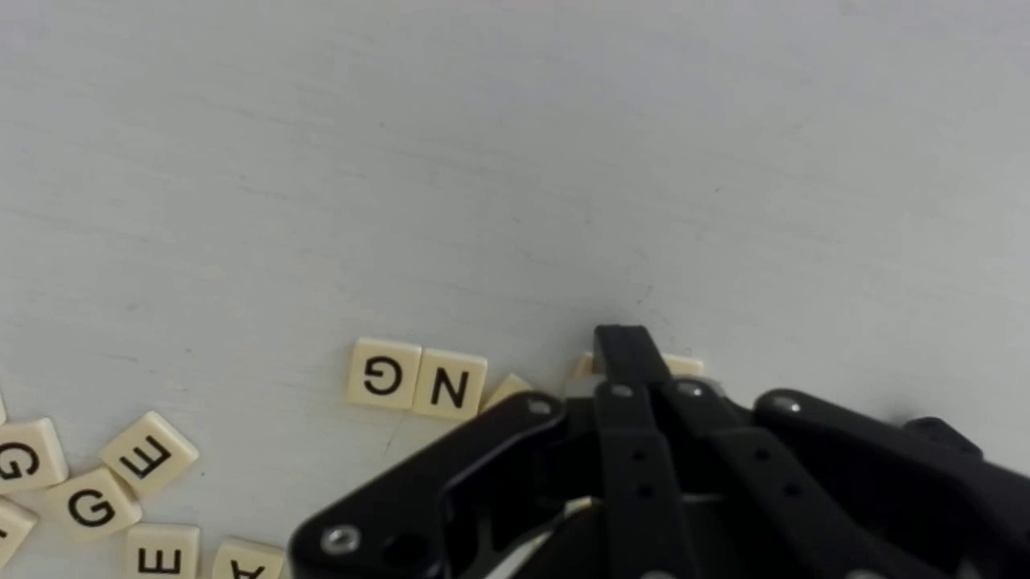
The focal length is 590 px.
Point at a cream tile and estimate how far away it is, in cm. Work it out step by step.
Pixel: (148, 455)
Endpoints: (124, 479), (174, 429)
Apparent size = sqrt((174 - 124)**2 + (479 - 429)**2) = 71 px
True size ~ 2.0 cm
Distance = focal length * true size / apparent size = 590 * 2.0 / 71 = 16.6 cm
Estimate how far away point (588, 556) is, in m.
0.084
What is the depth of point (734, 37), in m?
0.159
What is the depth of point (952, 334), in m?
0.189
